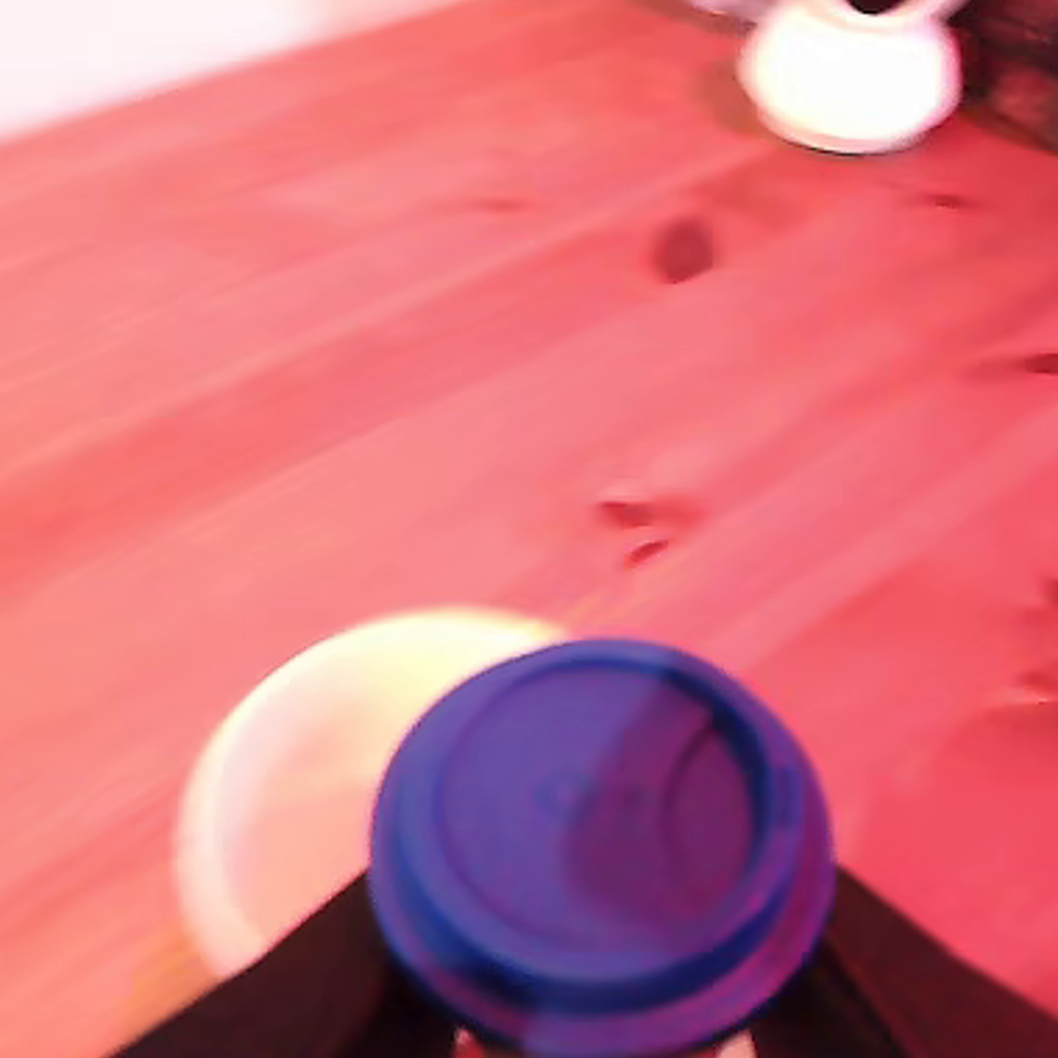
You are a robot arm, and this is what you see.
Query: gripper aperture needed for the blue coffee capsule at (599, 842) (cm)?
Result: 3.2
